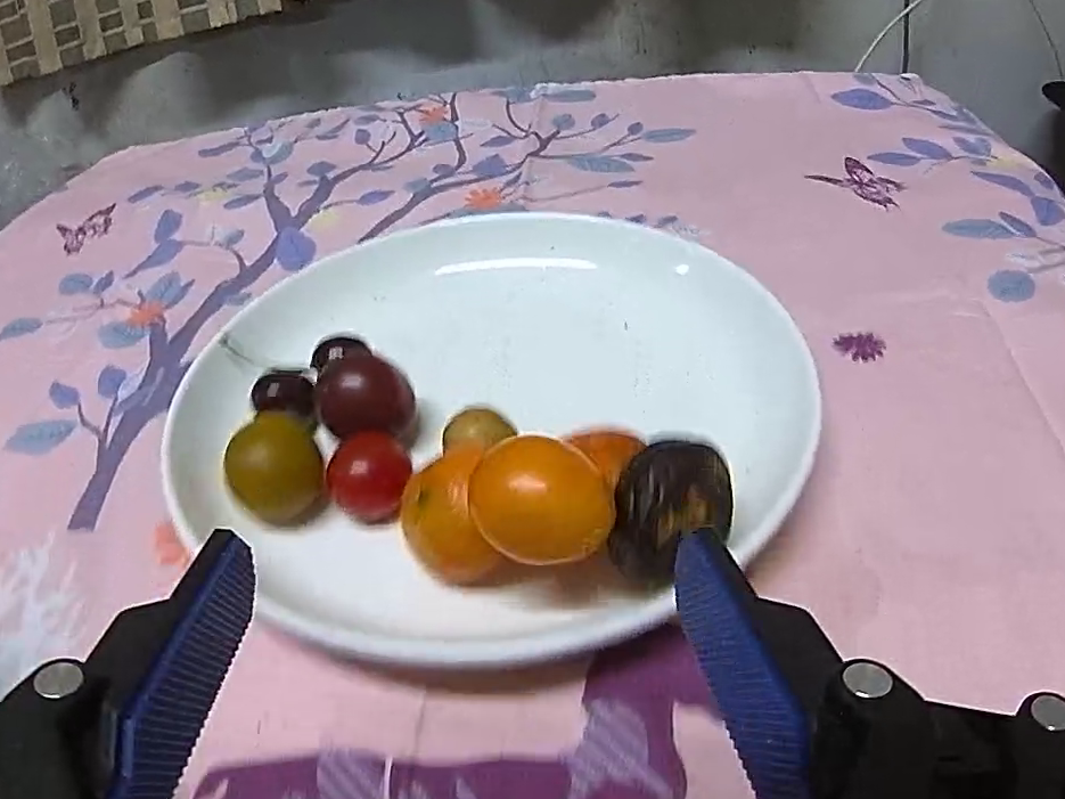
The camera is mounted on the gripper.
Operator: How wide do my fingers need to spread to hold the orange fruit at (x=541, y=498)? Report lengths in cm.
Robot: About 3.8 cm across.
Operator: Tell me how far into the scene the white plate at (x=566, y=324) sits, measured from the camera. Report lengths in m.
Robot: Roughly 0.331 m.
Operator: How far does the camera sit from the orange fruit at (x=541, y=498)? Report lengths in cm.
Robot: About 18.0 cm from the camera.
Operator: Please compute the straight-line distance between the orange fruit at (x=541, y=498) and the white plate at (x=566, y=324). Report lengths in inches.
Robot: They're about 6.4 in apart.
